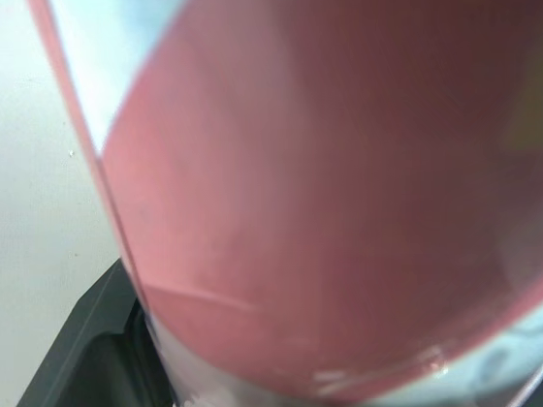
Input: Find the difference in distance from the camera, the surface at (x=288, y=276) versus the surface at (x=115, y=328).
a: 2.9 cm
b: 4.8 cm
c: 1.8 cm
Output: a
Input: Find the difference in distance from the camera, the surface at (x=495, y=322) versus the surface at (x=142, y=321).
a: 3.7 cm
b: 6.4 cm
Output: a
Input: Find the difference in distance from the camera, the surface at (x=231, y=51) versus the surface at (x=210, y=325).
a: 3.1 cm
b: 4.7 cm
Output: b
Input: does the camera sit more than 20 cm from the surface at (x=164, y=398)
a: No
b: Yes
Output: a
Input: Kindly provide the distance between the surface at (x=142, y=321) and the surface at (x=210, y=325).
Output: 1.5 cm
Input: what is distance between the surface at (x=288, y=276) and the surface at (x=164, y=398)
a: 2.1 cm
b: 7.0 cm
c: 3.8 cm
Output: c
